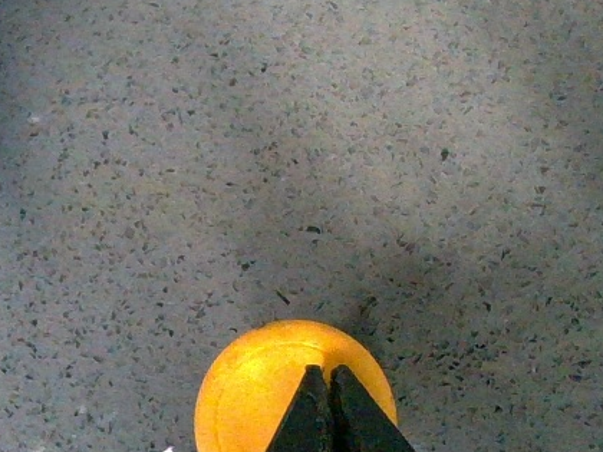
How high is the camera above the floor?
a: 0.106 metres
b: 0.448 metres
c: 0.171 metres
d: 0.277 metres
c: 0.171 metres

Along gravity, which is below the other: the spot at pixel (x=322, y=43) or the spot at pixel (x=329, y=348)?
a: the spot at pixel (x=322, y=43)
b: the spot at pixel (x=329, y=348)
a: the spot at pixel (x=322, y=43)

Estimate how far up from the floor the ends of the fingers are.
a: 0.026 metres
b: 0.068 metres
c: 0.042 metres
b: 0.068 metres

